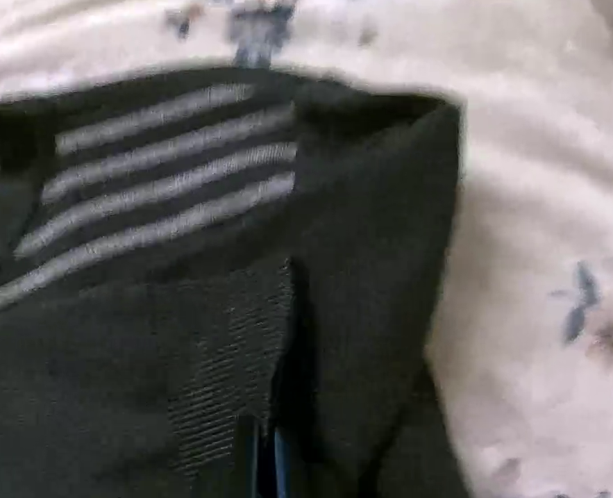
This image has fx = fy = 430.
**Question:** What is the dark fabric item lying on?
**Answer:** It is lying on a pale cloth with a floral pattern.

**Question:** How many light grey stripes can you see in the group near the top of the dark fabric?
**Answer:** There are four light grey stripes.

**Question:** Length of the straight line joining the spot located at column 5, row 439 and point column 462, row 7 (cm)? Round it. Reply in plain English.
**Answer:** As the crow flies, the spot located at column 5, row 439 to point column 462, row 7 is 29cm.

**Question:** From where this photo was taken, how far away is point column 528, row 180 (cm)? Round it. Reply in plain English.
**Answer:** The camera is separated from point column 528, row 180 by 16cm.

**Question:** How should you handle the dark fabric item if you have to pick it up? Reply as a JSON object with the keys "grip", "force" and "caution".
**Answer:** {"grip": "pinch a raised fold or edge of the fabric", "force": "gentle but firm enough that it does not slip", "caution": "avoid pinching the cloth underneath along with it"}

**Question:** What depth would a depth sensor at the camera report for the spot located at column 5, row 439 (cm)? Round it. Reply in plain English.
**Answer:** The camera's distance to the spot located at column 5, row 439 comes out to 12cm.

